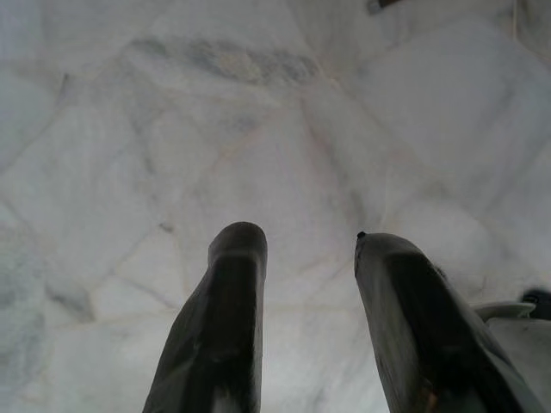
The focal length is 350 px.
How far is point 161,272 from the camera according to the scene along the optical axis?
64.4 cm

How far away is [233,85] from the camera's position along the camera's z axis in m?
0.657

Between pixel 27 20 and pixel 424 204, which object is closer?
pixel 424 204

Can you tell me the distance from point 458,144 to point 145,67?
0.605 metres

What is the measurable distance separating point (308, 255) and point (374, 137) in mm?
242

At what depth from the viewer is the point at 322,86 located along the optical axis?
64.3 cm

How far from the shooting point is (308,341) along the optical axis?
617mm

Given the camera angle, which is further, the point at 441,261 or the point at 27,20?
the point at 27,20

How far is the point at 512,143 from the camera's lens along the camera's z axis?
609mm

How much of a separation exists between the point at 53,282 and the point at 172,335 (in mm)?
735

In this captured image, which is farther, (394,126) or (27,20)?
(27,20)

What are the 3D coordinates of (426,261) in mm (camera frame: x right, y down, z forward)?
(32, 12, 74)

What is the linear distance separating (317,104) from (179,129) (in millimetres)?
261

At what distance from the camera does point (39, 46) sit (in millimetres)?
779

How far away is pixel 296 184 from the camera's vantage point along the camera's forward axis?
63.6 centimetres

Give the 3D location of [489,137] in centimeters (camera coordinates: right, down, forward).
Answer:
(37.1, -11.7, 61.3)

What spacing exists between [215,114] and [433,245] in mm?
457

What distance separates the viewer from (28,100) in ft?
2.451

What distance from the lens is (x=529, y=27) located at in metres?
0.628

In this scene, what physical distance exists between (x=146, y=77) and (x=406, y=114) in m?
0.497

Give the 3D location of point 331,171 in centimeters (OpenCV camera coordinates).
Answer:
(9.5, -5.8, 63.2)
